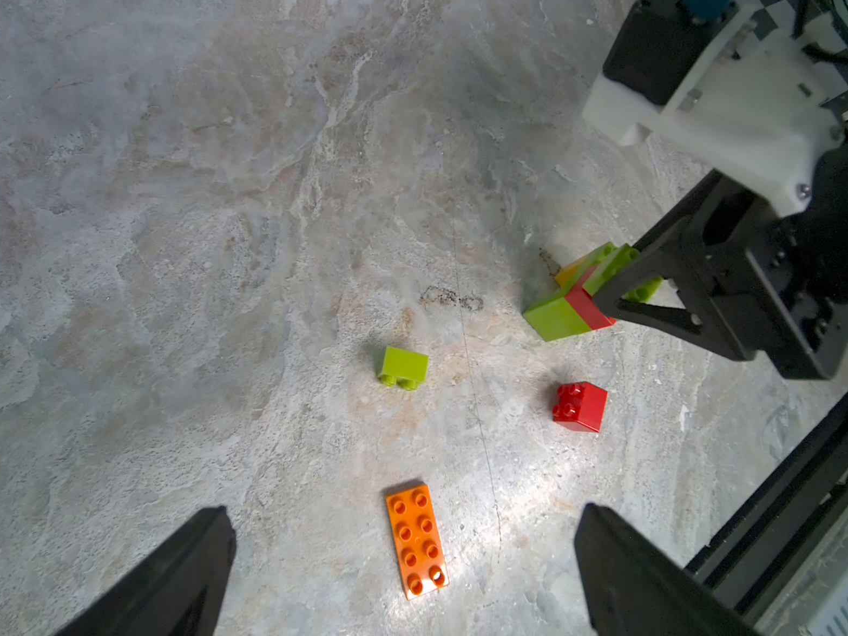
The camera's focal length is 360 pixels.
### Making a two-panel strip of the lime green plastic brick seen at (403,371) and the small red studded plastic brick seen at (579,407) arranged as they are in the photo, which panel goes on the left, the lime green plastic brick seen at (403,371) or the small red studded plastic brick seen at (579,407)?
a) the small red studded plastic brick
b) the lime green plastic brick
b)

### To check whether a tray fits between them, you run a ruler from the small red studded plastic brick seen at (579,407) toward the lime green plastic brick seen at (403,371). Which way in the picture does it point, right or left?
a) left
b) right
a)

